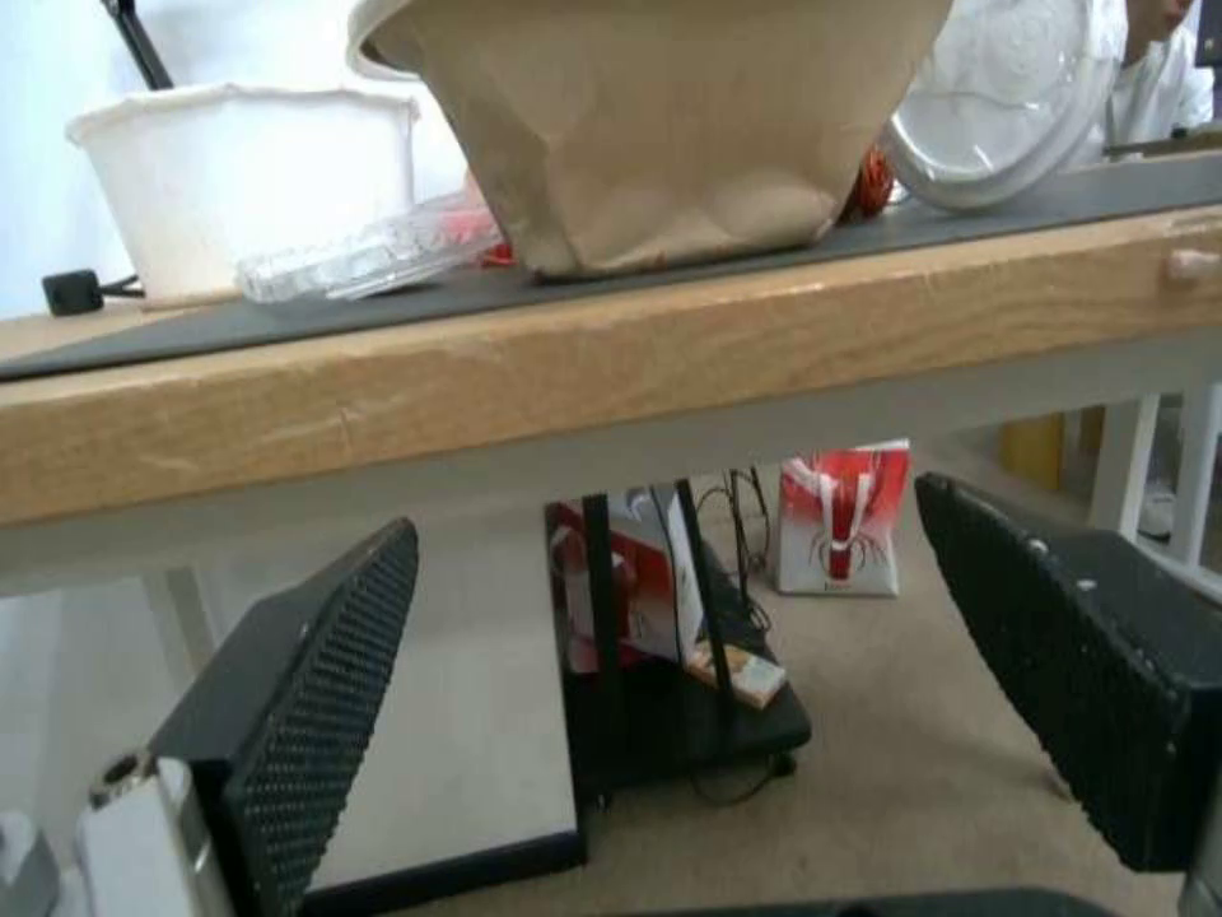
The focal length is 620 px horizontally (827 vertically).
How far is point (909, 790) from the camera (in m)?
1.036
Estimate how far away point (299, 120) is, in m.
0.369
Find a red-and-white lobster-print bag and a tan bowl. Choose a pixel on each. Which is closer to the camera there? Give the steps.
Red-and-white lobster-print bag: at (842, 494), depth ≈ 146.0 cm
Tan bowl: at (634, 131), depth ≈ 16.8 cm
Comparison: 16.8 < 146.0
Answer: tan bowl
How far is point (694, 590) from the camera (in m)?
1.106
